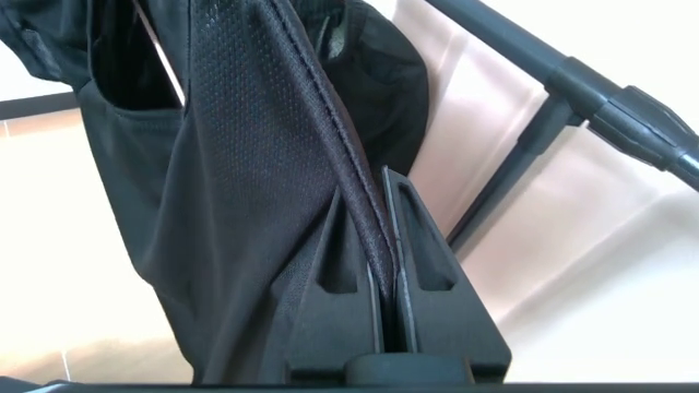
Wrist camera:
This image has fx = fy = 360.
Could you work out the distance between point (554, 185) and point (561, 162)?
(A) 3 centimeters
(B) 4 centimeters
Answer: B
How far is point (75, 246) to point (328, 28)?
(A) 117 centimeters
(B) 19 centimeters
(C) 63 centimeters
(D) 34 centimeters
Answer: A
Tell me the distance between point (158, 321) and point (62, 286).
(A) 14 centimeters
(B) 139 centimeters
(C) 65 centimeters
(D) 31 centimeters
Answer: D
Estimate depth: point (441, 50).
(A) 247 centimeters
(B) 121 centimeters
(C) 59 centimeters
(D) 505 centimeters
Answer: C
